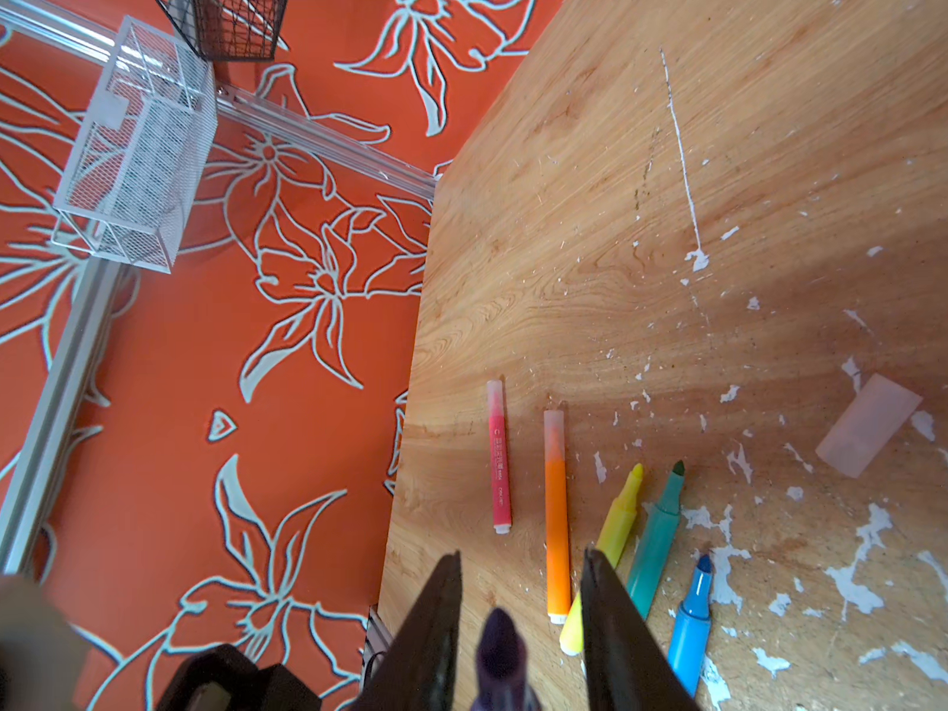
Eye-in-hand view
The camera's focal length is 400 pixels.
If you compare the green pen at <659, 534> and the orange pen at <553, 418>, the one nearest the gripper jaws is the green pen.
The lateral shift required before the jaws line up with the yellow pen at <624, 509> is 58 mm right.
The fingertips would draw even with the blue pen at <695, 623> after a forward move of 52 mm.
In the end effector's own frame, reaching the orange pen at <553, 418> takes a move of 21 mm right, 97 mm down and 192 mm forward.
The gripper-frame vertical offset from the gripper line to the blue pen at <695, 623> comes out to 105 mm down.
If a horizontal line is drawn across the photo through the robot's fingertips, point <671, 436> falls above it.
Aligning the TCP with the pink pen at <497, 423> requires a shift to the left.
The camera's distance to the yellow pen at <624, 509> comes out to 236 mm.
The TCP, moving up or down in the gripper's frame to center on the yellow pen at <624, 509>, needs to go 98 mm down.
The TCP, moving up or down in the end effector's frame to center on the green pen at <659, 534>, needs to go 91 mm down.
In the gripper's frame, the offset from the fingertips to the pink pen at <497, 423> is 28 mm left, 147 mm down and 254 mm forward.
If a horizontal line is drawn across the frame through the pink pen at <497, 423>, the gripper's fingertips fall below it.
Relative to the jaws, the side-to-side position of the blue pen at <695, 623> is 80 mm right.
